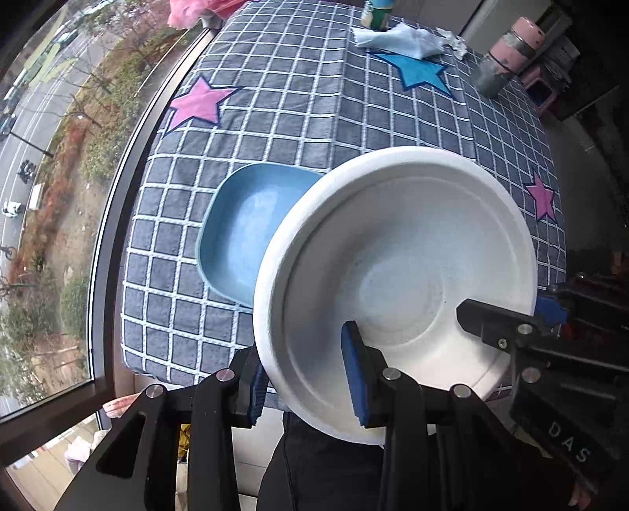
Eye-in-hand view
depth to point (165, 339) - 243 mm
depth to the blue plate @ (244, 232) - 246 mm
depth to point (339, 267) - 115 mm
